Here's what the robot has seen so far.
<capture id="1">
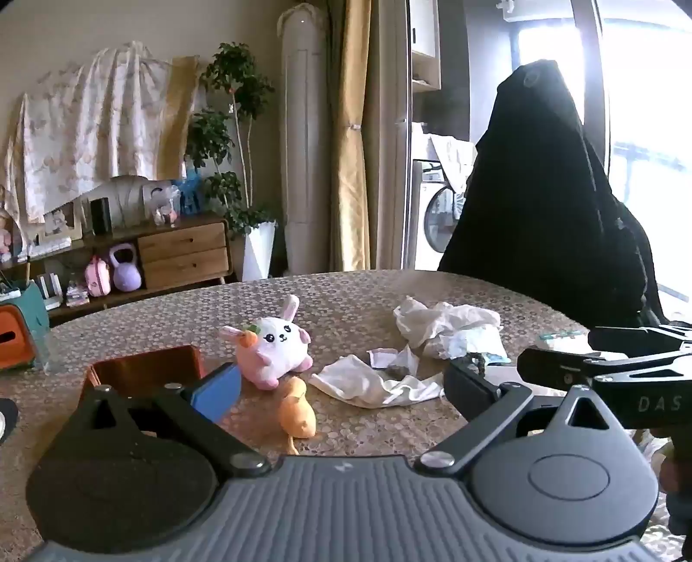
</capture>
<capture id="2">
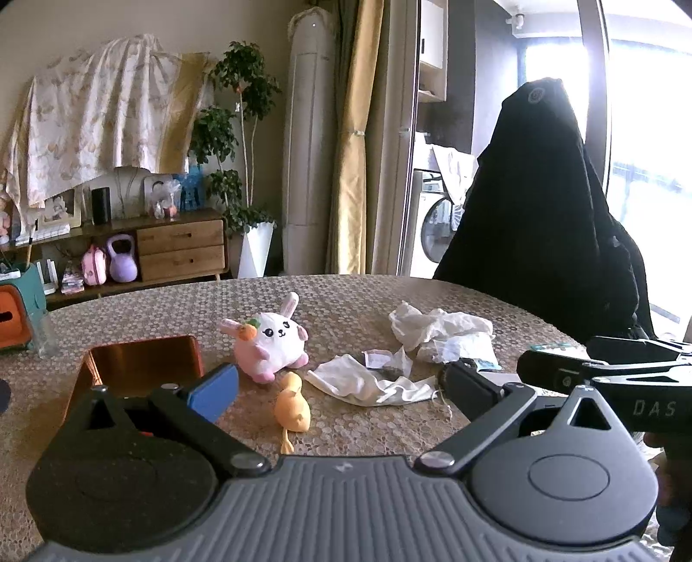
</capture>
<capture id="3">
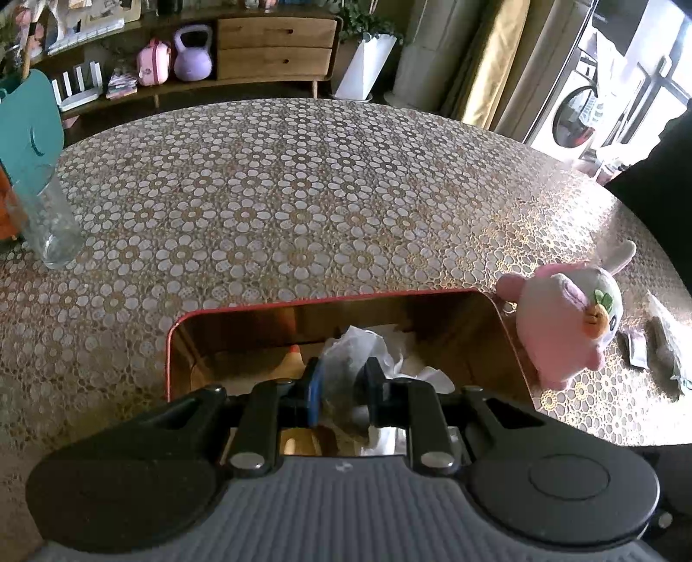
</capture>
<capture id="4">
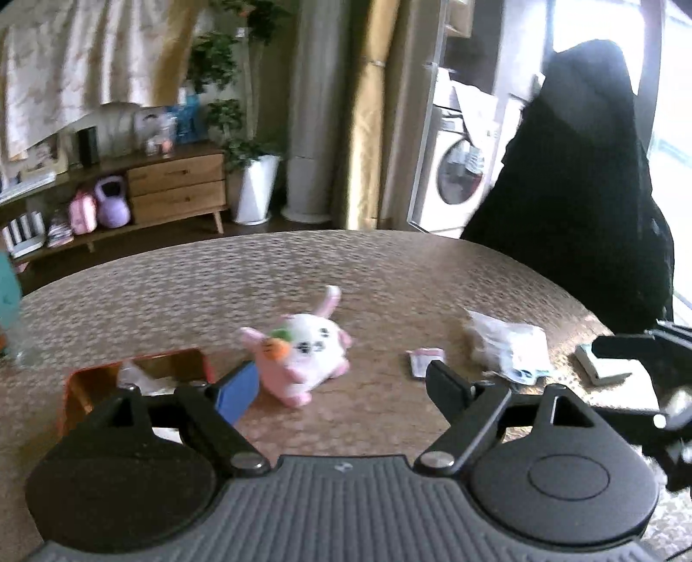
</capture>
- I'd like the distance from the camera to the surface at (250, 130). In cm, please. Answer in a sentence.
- The camera is separated from the surface at (250, 130) by 155.8 centimetres.
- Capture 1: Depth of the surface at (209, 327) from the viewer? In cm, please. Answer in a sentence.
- Seen from the camera, the surface at (209, 327) lies at a depth of 59.9 centimetres.
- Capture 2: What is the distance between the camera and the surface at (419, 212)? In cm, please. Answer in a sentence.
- The surface at (419, 212) is at a depth of 195.9 centimetres.
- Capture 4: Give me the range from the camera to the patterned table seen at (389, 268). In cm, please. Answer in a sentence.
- The range from the camera to the patterned table seen at (389, 268) is 62.8 centimetres.
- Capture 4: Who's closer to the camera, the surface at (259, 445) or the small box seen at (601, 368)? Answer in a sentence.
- From the camera's viewpoint, the closer of the surface at (259, 445) and the small box seen at (601, 368) is the surface at (259, 445).
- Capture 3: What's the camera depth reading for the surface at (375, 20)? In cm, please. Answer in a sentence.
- Relative to the camera, the surface at (375, 20) sits at a depth of 107.3 centimetres.
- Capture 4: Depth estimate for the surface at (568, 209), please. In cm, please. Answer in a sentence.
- The camera is separated from the surface at (568, 209) by 67.9 centimetres.
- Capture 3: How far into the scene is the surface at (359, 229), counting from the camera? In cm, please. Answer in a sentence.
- Along the camera's viewing axis, the surface at (359, 229) is 28.1 centimetres out.
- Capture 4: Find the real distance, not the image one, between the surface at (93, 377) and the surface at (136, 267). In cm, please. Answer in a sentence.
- From the surface at (93, 377) to the surface at (136, 267) it is 32.3 centimetres.
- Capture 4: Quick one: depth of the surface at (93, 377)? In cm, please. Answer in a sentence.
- The distance between the lens and the surface at (93, 377) is 27.8 centimetres.
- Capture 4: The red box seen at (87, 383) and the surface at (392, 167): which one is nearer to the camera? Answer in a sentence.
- From the camera's viewpoint, the closer of the red box seen at (87, 383) and the surface at (392, 167) is the red box seen at (87, 383).
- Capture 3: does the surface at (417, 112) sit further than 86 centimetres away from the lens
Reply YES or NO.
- NO
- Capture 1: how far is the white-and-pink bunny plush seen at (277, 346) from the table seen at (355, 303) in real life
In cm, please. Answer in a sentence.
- The white-and-pink bunny plush seen at (277, 346) lies at a distance from the table seen at (355, 303) of about 30.5 centimetres.
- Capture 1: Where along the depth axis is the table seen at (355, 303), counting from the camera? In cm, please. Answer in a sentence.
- Seen from the camera, the table seen at (355, 303) lies at a depth of 70.5 centimetres.
